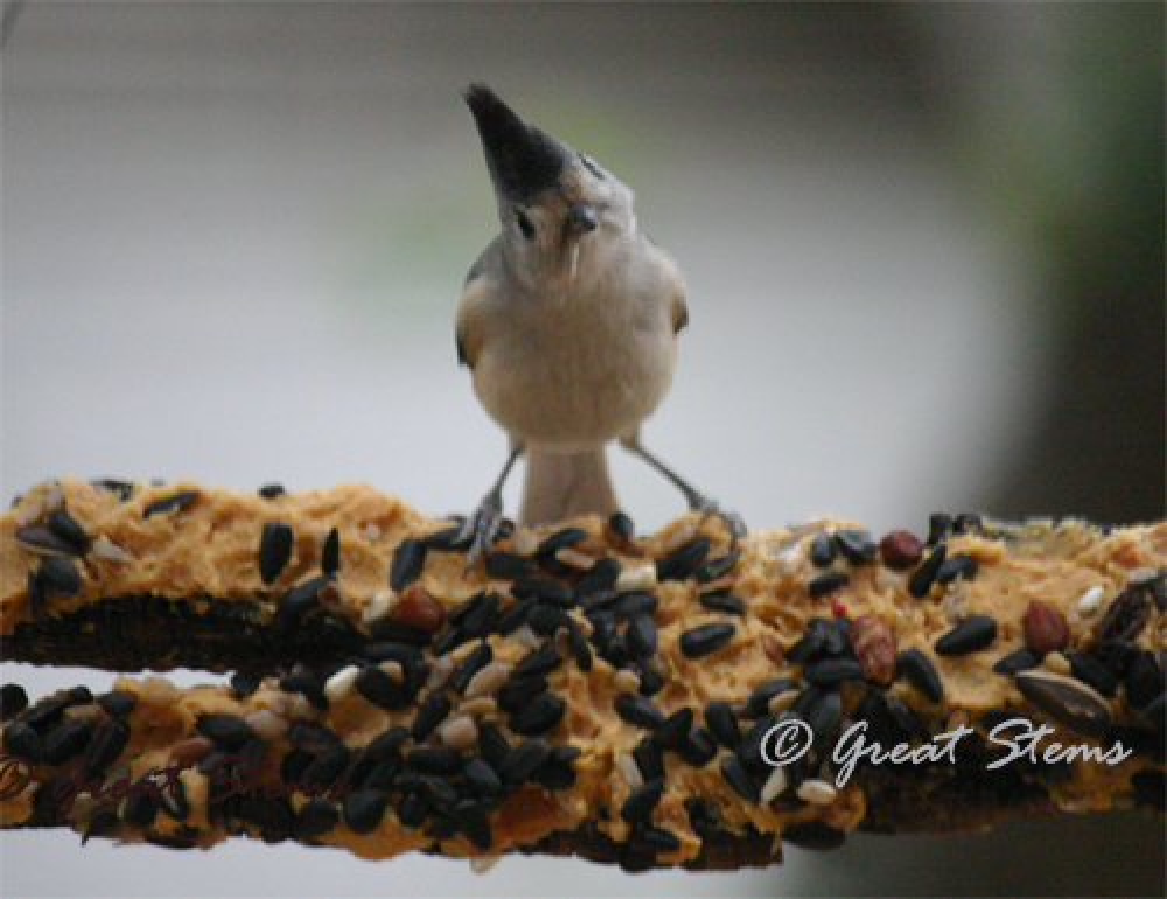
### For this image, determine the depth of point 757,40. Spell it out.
Sixteen inches

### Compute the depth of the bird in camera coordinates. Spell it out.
Eleven inches

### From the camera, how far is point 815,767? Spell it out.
Nine inches

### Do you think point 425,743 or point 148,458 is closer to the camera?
Point 425,743

